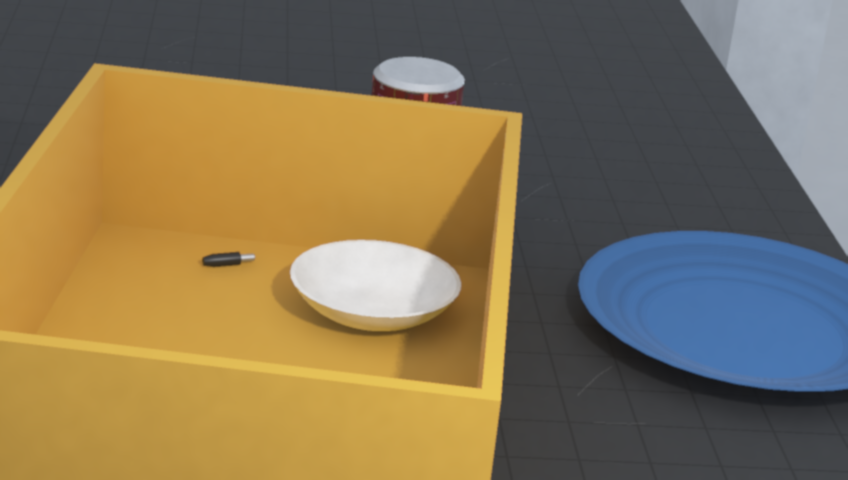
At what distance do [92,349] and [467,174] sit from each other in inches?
16.78

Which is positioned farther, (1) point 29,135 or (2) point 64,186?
(1) point 29,135

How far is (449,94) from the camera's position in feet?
4.129

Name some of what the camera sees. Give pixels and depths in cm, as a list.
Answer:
- plate [726, 307]: 124.2 cm
- plug [226, 259]: 122.2 cm

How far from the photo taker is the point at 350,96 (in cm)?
122.2

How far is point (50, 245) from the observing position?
112.7 centimetres

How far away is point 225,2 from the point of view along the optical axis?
177.0cm

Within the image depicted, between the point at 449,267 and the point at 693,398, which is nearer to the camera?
the point at 693,398

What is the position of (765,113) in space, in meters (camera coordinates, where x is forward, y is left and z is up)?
(2.219, -0.429, 0.159)

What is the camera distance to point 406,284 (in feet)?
3.980

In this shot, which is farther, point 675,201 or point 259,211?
point 675,201

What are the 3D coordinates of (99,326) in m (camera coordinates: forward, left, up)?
(1.133, 0.208, -0.055)

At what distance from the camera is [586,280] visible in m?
1.218

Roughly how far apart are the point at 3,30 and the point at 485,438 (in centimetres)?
91.7

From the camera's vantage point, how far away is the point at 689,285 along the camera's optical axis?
1.268m

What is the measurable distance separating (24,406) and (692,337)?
493 millimetres

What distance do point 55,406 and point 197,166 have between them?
1.285ft

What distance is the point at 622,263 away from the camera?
1260 millimetres
